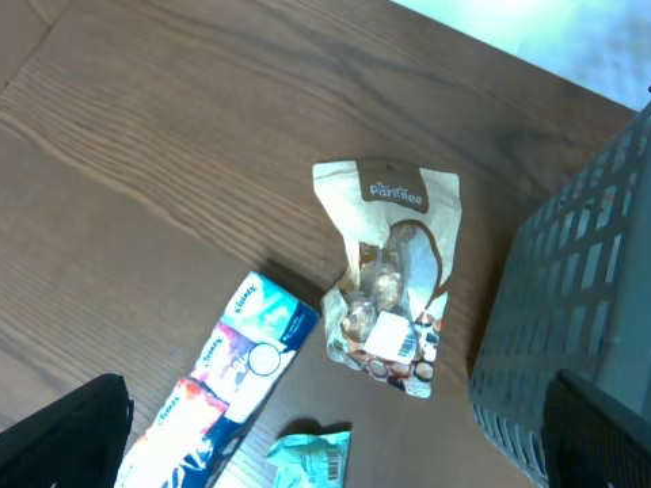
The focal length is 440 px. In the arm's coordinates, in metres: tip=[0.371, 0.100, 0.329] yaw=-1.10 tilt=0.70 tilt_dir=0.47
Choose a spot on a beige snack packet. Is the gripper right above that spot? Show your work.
Beige snack packet: at (388, 198)
Going straight down, the gripper lands at: (301, 365)
Gap right in the image ~ 0.080 m
Gap up in the image ~ 0.151 m
Image right, in the arm's axes = (cos(yaw), sin(yaw)) = (cos(-1.10), sin(-1.10)) = (0.454, -0.891)
Image up, in the arm's axes = (-sin(yaw), cos(yaw)) = (0.891, 0.454)
Move = gap right * image right + gap up * image up = 0.080 * (0.454, -0.891) + 0.151 * (0.891, 0.454) = (0.171, -0.003) m
Target = tip + move = (0.371, 0.100) + (0.171, -0.003) = (0.542, 0.097) m
Distance to move = sqrt(0.171**2 + (-0.003)**2) = 0.171 m
Lined up (within 0.02 m)? 0.171 >= 0.02, so no
